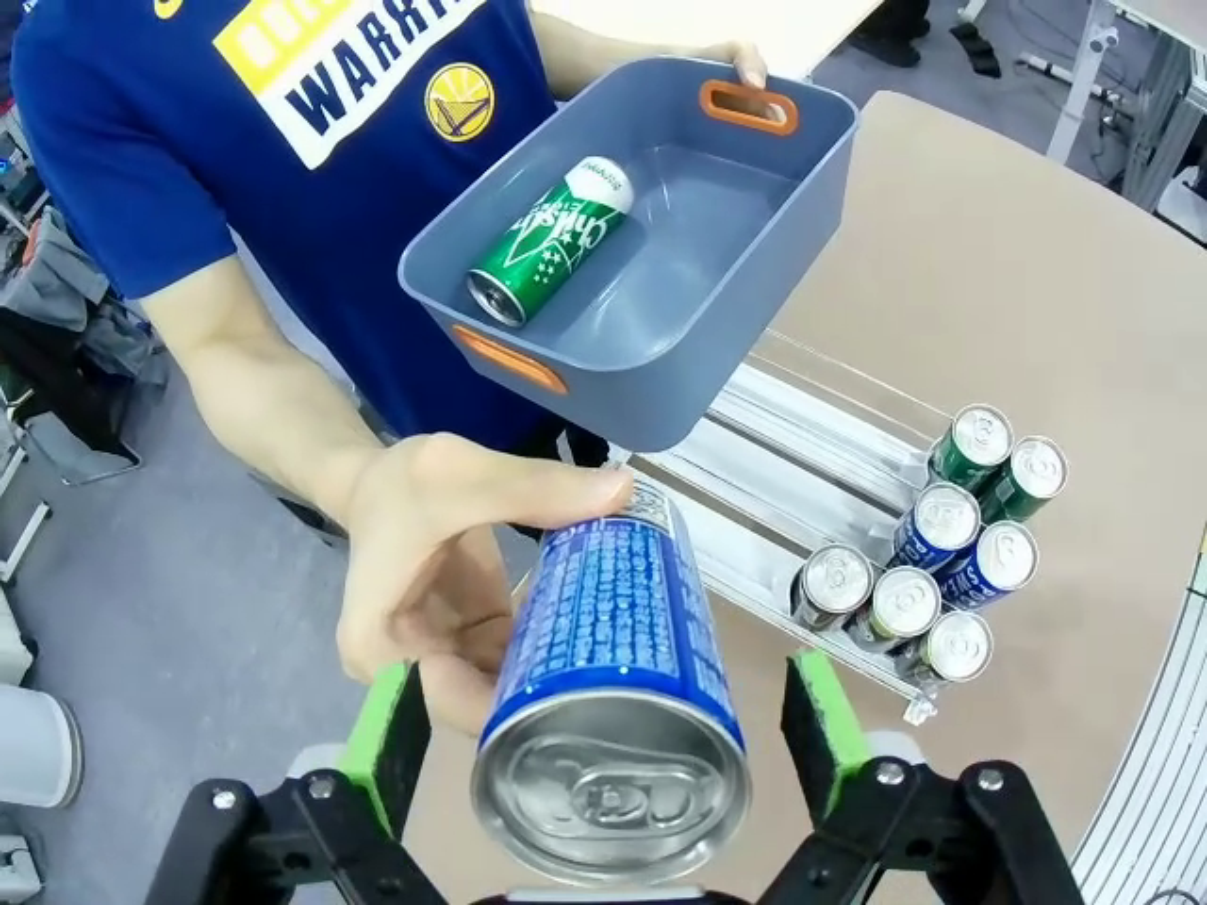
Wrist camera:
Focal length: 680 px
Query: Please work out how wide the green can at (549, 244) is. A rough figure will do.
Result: 5cm.
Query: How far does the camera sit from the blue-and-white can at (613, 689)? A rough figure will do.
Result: 14cm.
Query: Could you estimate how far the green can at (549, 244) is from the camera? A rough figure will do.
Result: 43cm.
